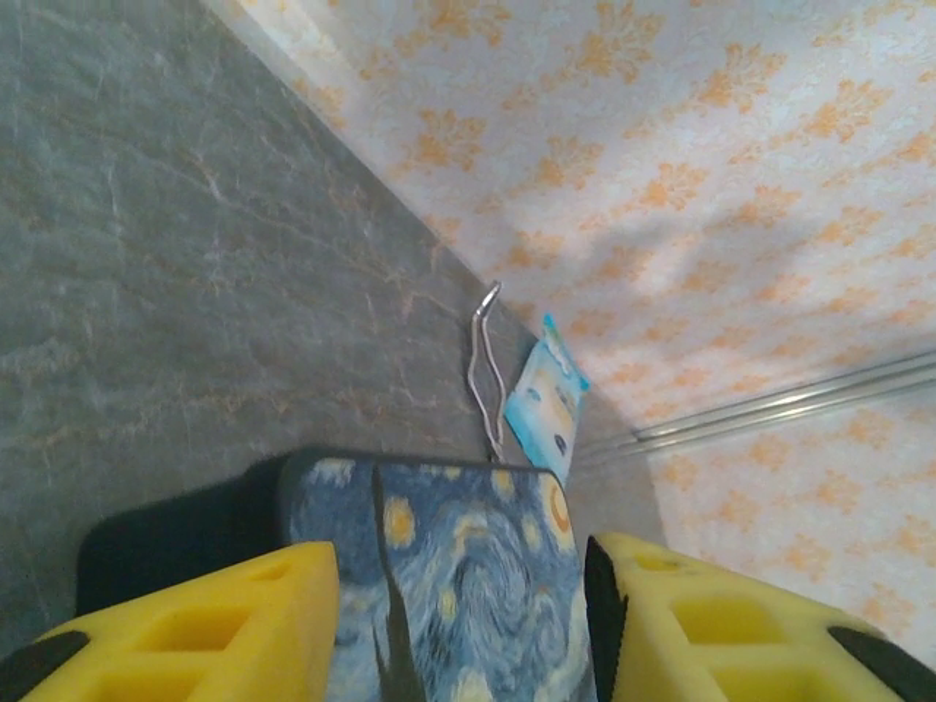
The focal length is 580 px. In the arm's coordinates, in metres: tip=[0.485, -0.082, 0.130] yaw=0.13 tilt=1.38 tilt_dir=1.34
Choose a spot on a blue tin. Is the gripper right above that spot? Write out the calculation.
Blue tin: pixel (468, 563)
Spot straight below the gripper: (54, 654)
Offset right in the picture: about 0.065 m
Offset up in the picture: about 0.029 m
Picture right, in the arm's axes = (cos(yaw), sin(yaw)) = (cos(0.13), sin(0.13)) = (0.992, 0.130)
Picture up, in the arm's axes = (-sin(yaw), cos(yaw)) = (-0.130, 0.992)
Move = offset right * picture right + offset up * picture up = 0.065 * (0.992, 0.130) + 0.029 * (-0.130, 0.992) = (0.061, 0.037) m
Goal = tip + move = (0.485, -0.082) + (0.061, 0.037) = (0.546, -0.045) m
Distance to move = sqrt(0.061^2 + 0.037^2) = 0.071 m
Lined up (within 0.02 m)? 0.071 >= 0.02, so no
